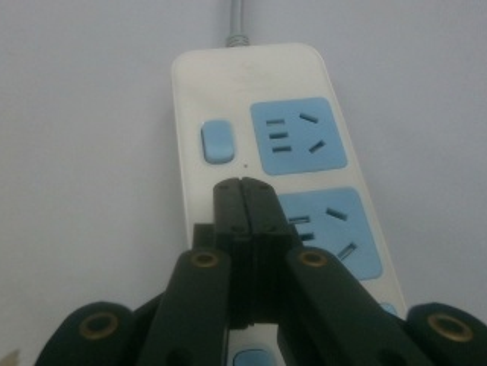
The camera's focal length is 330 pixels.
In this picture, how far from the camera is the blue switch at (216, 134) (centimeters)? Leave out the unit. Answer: 13.4
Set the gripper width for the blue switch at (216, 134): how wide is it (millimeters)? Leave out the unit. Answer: 12
